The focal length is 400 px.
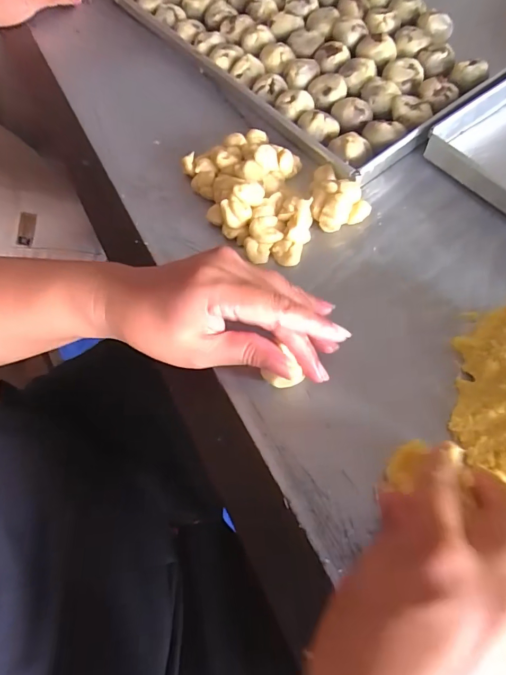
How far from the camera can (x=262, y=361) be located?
0.269m

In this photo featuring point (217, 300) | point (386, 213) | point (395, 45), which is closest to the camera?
point (217, 300)

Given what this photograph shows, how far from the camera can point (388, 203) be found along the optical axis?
36.1cm

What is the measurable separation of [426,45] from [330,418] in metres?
0.408

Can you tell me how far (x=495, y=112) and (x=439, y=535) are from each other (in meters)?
0.410

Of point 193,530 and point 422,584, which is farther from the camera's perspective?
point 193,530

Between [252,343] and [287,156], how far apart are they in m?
0.201

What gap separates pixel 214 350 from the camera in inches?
10.45

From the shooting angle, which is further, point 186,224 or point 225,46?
point 225,46

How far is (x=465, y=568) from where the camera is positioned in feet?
0.529

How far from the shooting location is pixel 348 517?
25.6 centimetres

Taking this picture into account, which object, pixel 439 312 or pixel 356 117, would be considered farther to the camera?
pixel 356 117

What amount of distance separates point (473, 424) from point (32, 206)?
2.217 ft

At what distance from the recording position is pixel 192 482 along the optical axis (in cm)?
40.1

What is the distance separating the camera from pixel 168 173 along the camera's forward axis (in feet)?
1.345

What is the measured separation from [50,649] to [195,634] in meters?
0.159

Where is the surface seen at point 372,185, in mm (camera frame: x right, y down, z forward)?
(116, -146, 371)

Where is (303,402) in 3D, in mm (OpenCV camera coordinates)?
(39, 48, 298)

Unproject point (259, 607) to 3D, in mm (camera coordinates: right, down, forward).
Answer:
(9, 235, 360)

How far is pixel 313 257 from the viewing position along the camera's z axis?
13.64 inches

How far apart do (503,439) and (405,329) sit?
0.104 m

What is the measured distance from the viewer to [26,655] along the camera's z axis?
21.7cm

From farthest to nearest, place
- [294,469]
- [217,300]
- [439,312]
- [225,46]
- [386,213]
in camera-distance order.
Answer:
[225,46], [386,213], [439,312], [294,469], [217,300]
